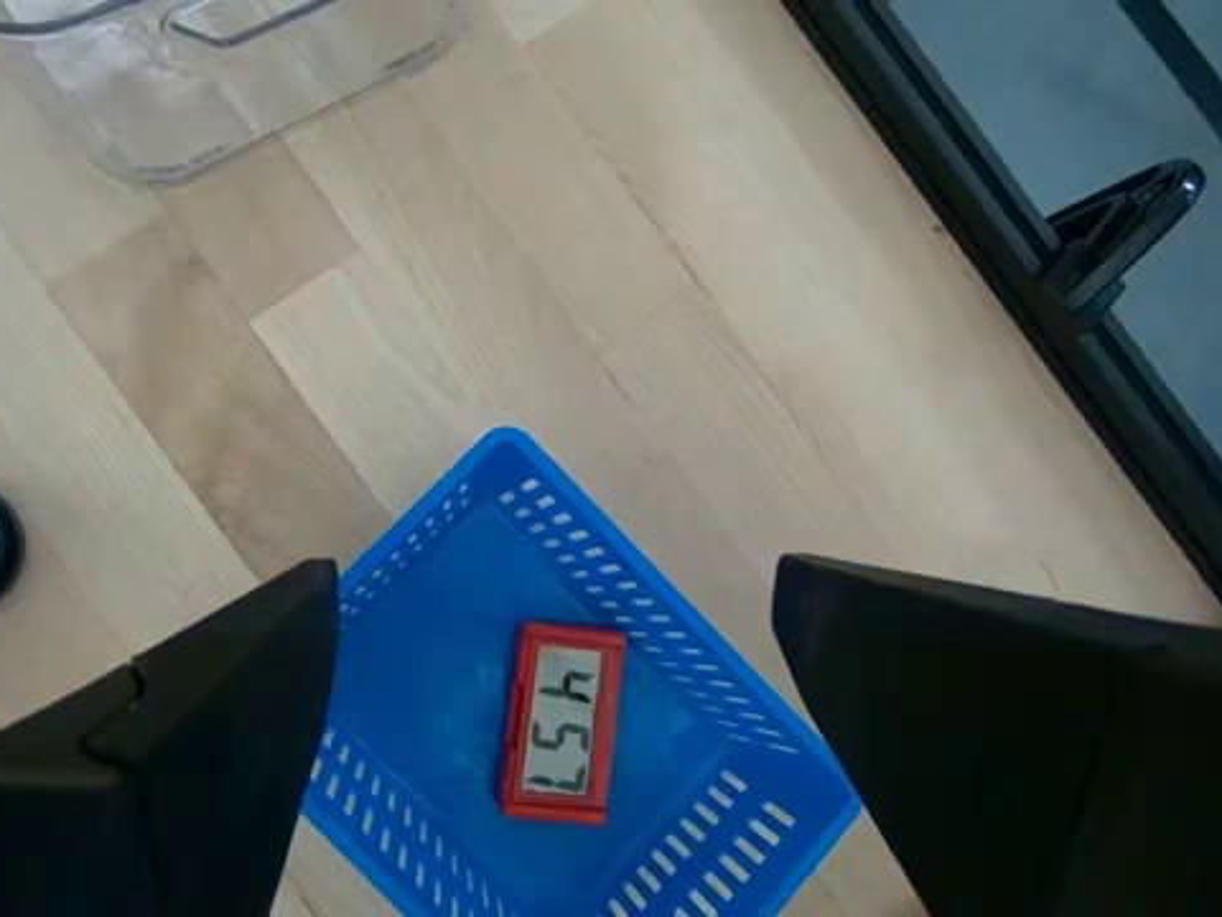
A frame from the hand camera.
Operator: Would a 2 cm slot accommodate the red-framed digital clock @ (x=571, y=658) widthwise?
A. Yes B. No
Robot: B.
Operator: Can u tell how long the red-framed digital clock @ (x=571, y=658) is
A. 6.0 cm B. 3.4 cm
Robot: A.
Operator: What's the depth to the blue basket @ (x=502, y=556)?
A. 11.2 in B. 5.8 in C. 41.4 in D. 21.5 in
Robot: A.
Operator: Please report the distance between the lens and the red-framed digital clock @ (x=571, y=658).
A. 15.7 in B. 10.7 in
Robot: B.
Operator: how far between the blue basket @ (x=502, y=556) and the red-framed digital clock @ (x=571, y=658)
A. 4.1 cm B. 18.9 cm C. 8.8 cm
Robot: A.
